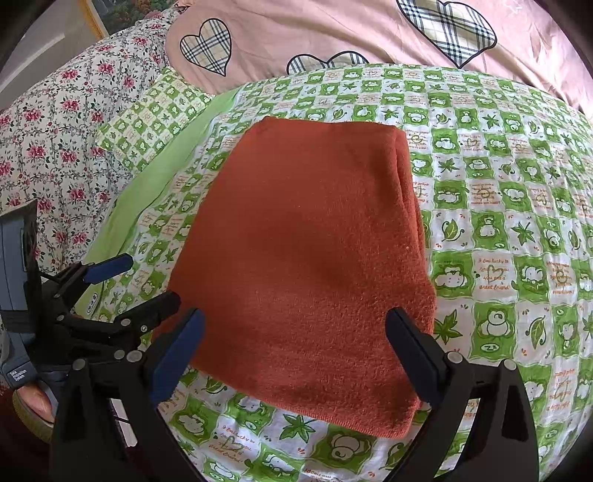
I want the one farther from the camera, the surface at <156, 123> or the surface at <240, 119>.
the surface at <156, 123>
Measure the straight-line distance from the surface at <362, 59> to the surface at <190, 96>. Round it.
about 50 centimetres
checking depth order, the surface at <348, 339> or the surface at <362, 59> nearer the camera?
the surface at <348, 339>
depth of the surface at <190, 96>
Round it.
about 54 centimetres
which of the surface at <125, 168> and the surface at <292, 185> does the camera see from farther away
the surface at <125, 168>
